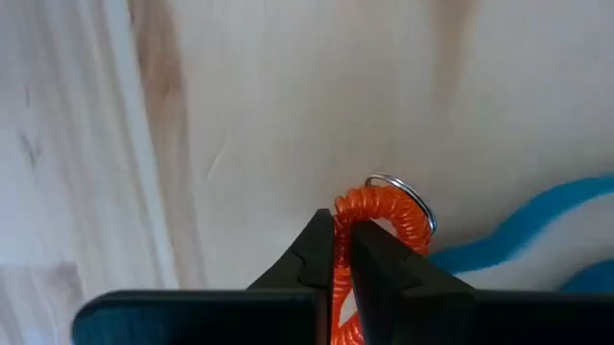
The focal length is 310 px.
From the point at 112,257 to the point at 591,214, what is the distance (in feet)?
0.599

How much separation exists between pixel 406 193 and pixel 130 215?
0.105 m

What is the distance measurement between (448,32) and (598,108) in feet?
0.184

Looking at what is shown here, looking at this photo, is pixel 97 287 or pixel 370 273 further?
pixel 97 287

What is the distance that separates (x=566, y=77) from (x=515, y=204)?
0.045 meters

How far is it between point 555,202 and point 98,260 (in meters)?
0.176

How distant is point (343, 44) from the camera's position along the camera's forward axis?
0.335 ft

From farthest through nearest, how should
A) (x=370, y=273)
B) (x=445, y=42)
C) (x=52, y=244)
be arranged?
1. (x=52, y=244)
2. (x=445, y=42)
3. (x=370, y=273)

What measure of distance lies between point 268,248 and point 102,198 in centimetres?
6.8

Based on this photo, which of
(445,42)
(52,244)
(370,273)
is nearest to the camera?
(370,273)

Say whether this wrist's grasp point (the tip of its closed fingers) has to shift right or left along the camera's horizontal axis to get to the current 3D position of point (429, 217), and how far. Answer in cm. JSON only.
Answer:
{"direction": "right", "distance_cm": 3.3}

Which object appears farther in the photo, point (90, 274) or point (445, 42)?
point (90, 274)

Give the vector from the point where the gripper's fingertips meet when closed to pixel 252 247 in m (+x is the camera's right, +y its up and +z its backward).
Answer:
(-0.032, -0.009, -0.011)

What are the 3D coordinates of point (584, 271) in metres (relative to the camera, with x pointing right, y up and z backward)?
(0.101, -0.036, -0.113)

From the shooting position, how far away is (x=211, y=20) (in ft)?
0.338

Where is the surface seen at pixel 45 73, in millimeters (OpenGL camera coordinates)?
(-95, 37, -110)

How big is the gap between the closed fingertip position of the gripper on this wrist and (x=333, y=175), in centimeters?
1.9

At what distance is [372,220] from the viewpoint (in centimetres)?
9.5

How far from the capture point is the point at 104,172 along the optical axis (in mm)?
118

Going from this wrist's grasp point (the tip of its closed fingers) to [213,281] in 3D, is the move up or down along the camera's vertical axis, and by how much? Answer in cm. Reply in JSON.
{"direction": "down", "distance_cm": 2.4}

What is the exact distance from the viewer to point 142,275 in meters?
0.127

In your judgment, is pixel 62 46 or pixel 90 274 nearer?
pixel 62 46

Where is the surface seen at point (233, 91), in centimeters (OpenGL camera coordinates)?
(-2.6, 2.9, -10.8)

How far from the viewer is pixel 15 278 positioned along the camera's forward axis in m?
0.131

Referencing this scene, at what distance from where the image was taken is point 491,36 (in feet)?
0.324

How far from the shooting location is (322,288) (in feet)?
0.193

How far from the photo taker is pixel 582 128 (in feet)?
0.339
